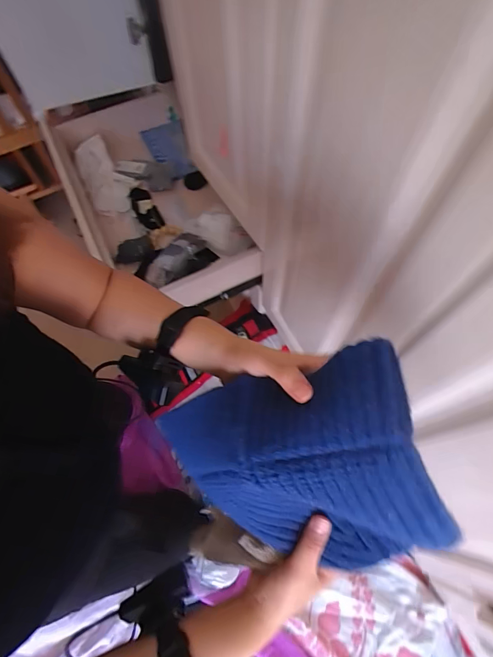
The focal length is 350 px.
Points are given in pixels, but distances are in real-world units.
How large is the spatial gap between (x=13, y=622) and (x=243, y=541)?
303 mm

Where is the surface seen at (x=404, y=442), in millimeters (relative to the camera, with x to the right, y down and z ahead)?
(103, 74, 230)

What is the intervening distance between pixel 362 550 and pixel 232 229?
708 mm

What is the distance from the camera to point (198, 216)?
922mm

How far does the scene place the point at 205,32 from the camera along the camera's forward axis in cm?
68.3

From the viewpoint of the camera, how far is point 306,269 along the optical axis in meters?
0.917

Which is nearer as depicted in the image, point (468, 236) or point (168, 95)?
point (468, 236)

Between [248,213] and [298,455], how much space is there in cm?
66.6

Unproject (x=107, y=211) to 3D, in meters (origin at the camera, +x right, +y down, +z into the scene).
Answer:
(-0.386, -0.325, 0.979)

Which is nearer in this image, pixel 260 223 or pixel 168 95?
pixel 260 223

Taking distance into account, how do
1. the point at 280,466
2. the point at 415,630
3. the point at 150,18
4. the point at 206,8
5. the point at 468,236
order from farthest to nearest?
1. the point at 150,18
2. the point at 415,630
3. the point at 206,8
4. the point at 468,236
5. the point at 280,466

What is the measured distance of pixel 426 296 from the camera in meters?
0.379

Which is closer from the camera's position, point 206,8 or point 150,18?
point 206,8

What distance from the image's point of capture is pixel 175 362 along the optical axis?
1.258 feet

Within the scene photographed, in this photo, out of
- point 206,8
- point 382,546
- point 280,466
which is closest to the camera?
point 280,466

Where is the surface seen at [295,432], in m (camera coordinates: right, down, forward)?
(0.037, 0.079, 0.266)

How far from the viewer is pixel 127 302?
1.278 ft

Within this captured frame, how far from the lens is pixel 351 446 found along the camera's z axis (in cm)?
24.6

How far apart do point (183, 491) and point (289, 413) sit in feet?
2.267

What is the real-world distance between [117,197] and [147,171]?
0.429ft

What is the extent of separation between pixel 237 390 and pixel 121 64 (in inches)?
42.65

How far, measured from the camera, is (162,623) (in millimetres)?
335

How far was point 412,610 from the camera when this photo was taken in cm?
72.7
